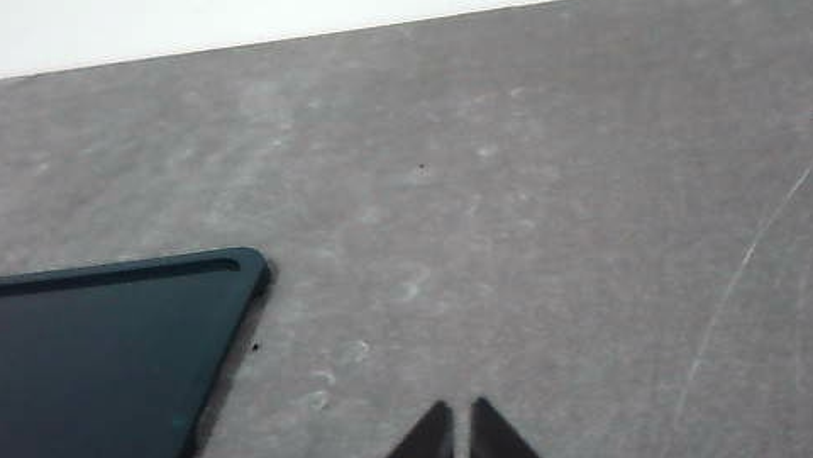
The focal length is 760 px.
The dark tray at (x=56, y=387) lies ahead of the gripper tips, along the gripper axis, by 18.5 cm.
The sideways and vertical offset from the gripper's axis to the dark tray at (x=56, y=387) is 17.5 cm to the left and 10.8 cm down.
